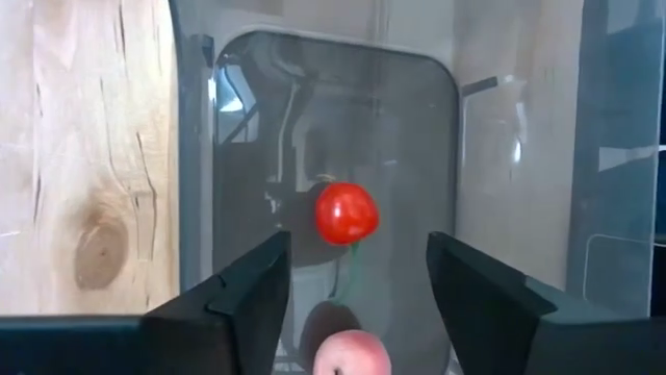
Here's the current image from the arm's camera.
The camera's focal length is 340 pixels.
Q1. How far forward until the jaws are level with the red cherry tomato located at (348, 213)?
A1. I'd say 2.9 centimetres.

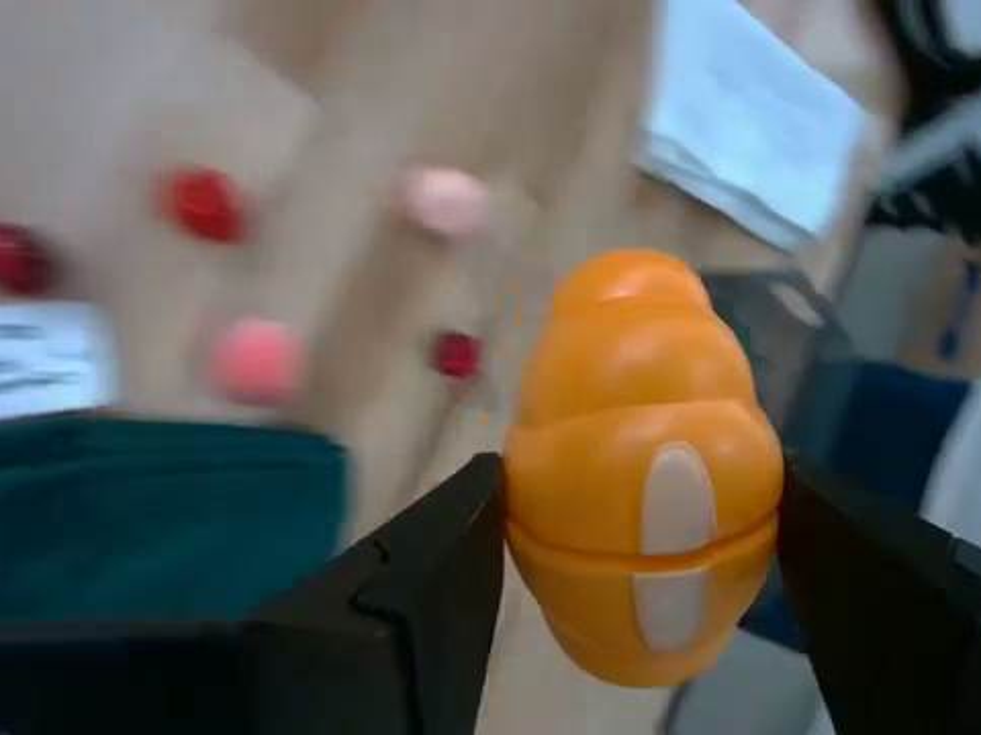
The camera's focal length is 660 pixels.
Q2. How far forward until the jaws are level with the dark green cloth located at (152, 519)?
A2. I'd say 10.6 centimetres.

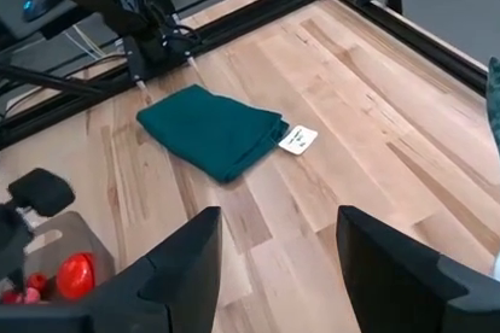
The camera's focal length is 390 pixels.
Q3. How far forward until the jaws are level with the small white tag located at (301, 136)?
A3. I'd say 42.1 centimetres.

